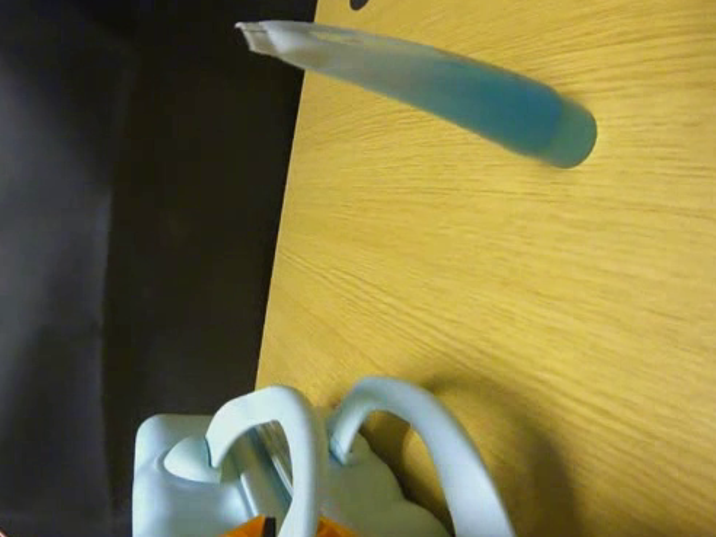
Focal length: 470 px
Prompt: Work out how far pixel (85, 18) is from the camera's viewpoint. [inches]
Response: 13.8 in

Prompt: What's the distance to pixel (69, 287) from the camera position? [inches]
Response: 15.4 in

Prompt: Kindly provide the distance between pixel (0, 329) and pixel (67, 235). [inches]
Response: 5.4 in

